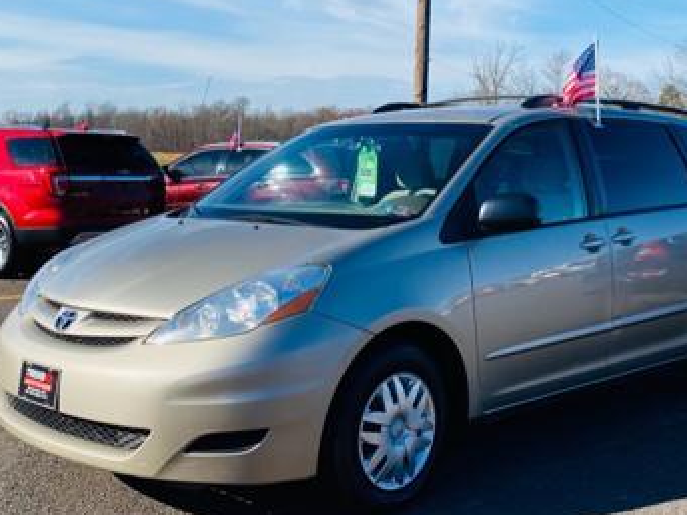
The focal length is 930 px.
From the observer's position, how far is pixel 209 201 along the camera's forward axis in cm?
508

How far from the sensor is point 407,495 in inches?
159

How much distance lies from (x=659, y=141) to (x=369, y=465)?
302 centimetres

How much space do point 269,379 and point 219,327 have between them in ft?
0.91

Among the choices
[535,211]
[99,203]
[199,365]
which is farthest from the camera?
[99,203]

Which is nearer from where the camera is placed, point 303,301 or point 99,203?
point 303,301

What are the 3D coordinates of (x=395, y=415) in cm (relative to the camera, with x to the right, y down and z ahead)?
(22, 66, 396)

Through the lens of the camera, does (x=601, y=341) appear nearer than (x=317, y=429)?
No

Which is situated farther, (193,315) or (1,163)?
(1,163)

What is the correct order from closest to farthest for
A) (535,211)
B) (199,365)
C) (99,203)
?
(199,365), (535,211), (99,203)

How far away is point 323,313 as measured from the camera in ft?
12.1

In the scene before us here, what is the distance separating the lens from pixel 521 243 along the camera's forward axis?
4.45m

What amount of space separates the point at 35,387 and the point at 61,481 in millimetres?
656

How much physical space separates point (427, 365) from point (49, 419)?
1560 millimetres

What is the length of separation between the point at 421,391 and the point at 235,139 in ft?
43.6

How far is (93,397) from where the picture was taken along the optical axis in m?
3.66

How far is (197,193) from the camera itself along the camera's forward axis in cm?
1560

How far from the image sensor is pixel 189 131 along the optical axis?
2217 inches

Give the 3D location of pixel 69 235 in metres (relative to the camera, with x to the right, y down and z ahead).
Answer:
(-3.15, -0.26, 10.96)

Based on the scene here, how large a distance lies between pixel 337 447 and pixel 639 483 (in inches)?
62.4

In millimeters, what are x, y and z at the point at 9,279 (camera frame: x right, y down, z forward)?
(-3863, 242, 11099)

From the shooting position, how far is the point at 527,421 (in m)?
5.46

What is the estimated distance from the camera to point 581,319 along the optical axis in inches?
187
